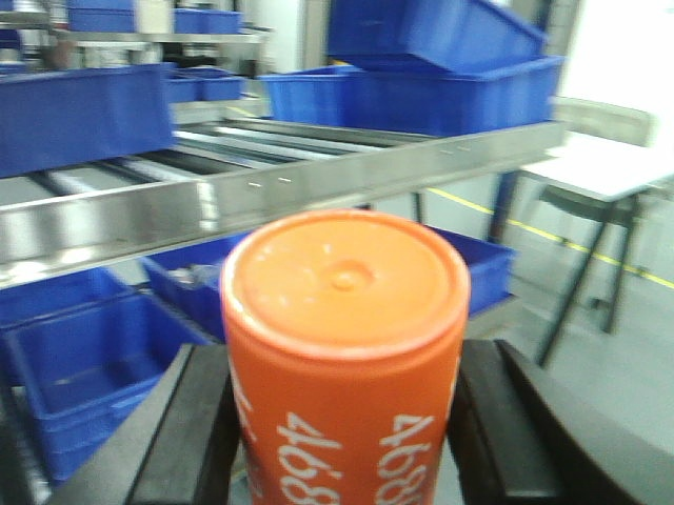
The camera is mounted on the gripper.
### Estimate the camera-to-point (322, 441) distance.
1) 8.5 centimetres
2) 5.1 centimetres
1

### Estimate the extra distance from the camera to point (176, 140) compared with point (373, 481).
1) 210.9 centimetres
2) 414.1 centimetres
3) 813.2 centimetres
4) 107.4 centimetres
4

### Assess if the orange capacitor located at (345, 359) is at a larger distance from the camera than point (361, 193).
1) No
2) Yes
1

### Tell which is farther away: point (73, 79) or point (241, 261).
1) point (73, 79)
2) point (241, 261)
1

